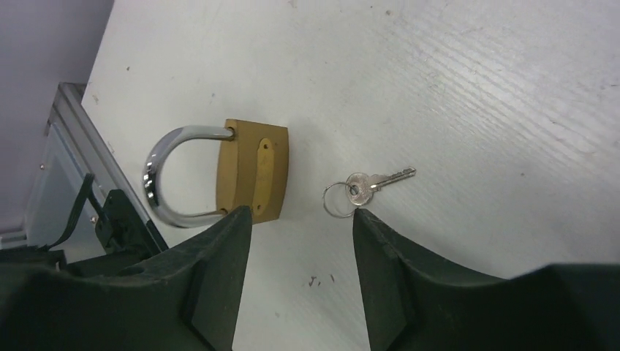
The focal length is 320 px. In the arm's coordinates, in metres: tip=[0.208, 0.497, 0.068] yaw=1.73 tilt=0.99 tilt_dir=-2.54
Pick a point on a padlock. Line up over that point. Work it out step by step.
Padlock: at (252, 160)
Going straight down, the gripper lands at: (354, 203)
Gap right in the picture: about -0.051 m
Gap up in the picture: about 0.026 m
Picture right, in the arm's axes = (cos(yaw), sin(yaw)) = (cos(1.73), sin(1.73)) = (-0.159, 0.987)
Picture up, in the arm's axes = (-sin(yaw), cos(yaw)) = (-0.987, -0.159)
Move = gap right * picture right + gap up * picture up = -0.051 * (-0.159, 0.987) + 0.026 * (-0.987, -0.159) = (-0.018, -0.054) m
Goal = tip + move = (0.208, 0.497) + (-0.018, -0.054) = (0.190, 0.443) m
Length of the move = sqrt((-0.018)^2 + (-0.054)^2) = 0.057 m
Lined up to begin with (within 0.02 m)? 0.057 >= 0.02, so no
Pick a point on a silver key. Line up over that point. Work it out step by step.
Silver key: at (365, 186)
Going straight down, the gripper lands at: (354, 203)
Gap right in the picture: about 0.007 m
Gap up in the picture: about 0.011 m
Picture right, in the arm's axes = (cos(yaw), sin(yaw)) = (cos(1.73), sin(1.73)) = (-0.159, 0.987)
Picture up, in the arm's axes = (-sin(yaw), cos(yaw)) = (-0.987, -0.159)
Move = gap right * picture right + gap up * picture up = 0.007 * (-0.159, 0.987) + 0.011 * (-0.987, -0.159) = (-0.012, 0.005) m
Goal = tip + move = (0.208, 0.497) + (-0.012, 0.005) = (0.196, 0.502) m
Length of the move = sqrt((-0.012)^2 + 0.005^2) = 0.013 m
Lined up to begin with (within 0.02 m)? 0.013 < 0.02, so yes
